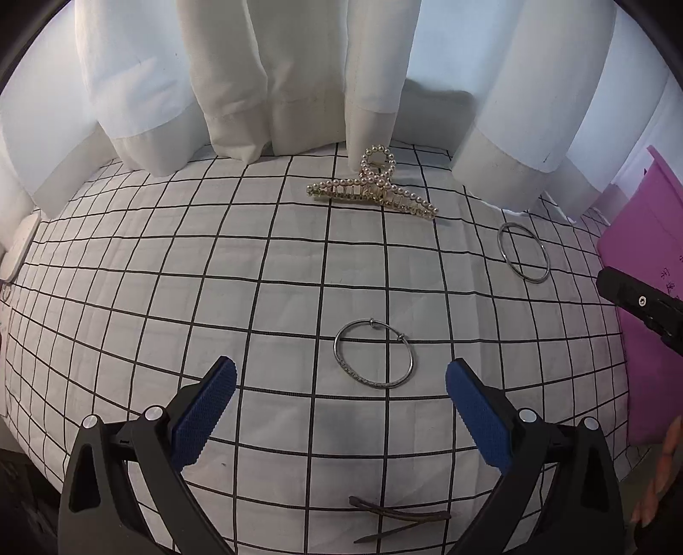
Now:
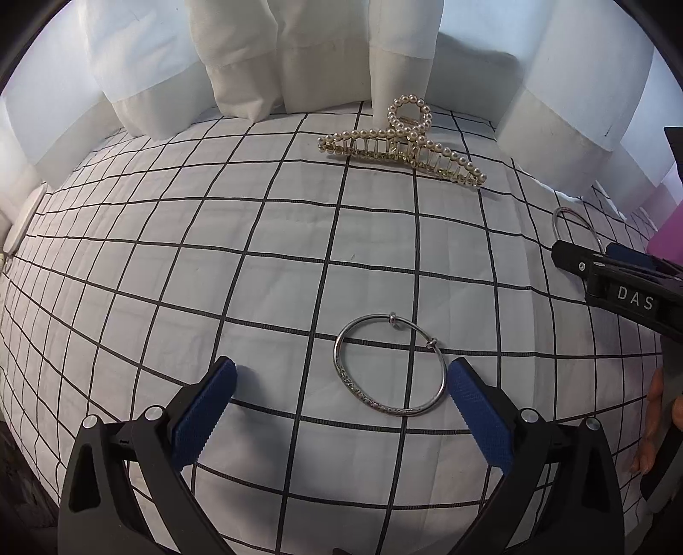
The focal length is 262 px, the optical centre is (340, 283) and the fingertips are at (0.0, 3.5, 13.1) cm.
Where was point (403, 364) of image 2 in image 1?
[382, 352]
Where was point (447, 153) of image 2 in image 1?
[407, 194]
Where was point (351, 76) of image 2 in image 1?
[329, 123]
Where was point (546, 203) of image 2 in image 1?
[492, 222]
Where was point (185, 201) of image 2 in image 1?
[200, 238]
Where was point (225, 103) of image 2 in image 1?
[220, 145]
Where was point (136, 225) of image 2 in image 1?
[156, 258]
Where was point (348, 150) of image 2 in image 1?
[330, 193]
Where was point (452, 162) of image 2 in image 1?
[411, 200]
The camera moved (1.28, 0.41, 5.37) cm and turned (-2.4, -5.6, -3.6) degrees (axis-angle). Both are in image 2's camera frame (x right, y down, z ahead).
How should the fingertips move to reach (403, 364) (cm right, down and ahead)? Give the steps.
In image 1: (382, 352)
Lens distortion: small
With the camera's turn undone = (382, 352) rotated by (2.4, 5.6, 3.6) degrees = (404, 345)
Disparity in y = 345 − 364 = -19 px
Pixels from centre = 345 − 283 = 62 px
Depth = (focal length × move down − pixels from centre × move ahead) / disparity = (262 × 0.41 − 62 × 5.37) / (-19) = (107.42 − 332.94) / (-19) = -225.52 / (-19) = 11.9 cm
Right of the camera ≈ 3.0 cm
Down from the camera ≈ 3.9 cm
Offset = (right, down, depth) − fingertips = (3.0, 3.9, 11.9) − (0.0, 3.5, 13.1) = (3.0, 0.4, -1.2) cm
Between the fingers? maybe
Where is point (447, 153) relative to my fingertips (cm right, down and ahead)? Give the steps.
In image 1: (407, 194)
Lens distortion: too large to triangulate
Depth by eye ≈ 14.1 cm
Right of the camera ≈ 6.8 cm
Down from the camera ≈ -8.3 cm
Offset = (right, down, depth) − fingertips = (6.8, -8.3, 14.1) − (0.0, 3.5, 13.1) = (6.8, -11.8, 1.0) cm
Between the fingers? no
